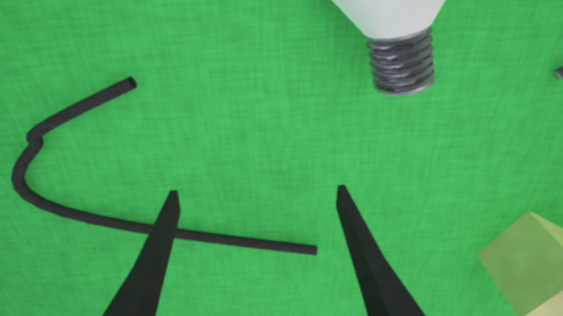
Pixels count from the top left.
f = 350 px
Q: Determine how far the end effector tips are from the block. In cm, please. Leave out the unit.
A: 17.9
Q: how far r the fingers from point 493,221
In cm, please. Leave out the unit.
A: 17.1
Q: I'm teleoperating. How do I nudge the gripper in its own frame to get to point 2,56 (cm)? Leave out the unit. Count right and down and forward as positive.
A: (-12.6, -5.8, +4.2)
